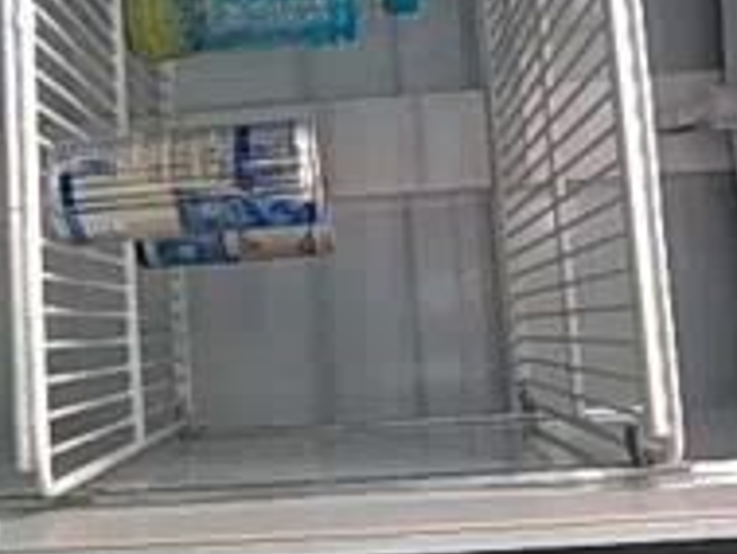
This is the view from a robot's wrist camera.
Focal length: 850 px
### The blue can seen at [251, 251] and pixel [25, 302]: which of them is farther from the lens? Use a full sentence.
When the blue can seen at [251, 251] and pixel [25, 302] are compared by camera distance, the farther is the blue can seen at [251, 251].

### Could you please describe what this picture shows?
The picture shows the inside of a compartment with white wire dividers, containing blue, white and silver cylindrical items on the left and part of a teal and yellow-green package at the top.

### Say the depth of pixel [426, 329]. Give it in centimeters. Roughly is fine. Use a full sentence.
In this image, the depth of pixel [426, 329] is roughly 73 centimeters.

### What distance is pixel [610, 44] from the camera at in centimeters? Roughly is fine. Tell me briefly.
Along the camera's viewing axis, pixel [610, 44] is 39 centimeters out.

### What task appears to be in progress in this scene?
Items appear to be being placed into or taken out of a compartment with wire dividers.

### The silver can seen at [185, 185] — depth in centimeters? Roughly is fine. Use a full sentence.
From the look of it, the silver can seen at [185, 185] is 40 centimeters from the camera.

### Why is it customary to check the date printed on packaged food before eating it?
The date helps one judge whether the food is still fresh or safe to eat.

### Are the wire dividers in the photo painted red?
No, they are white.

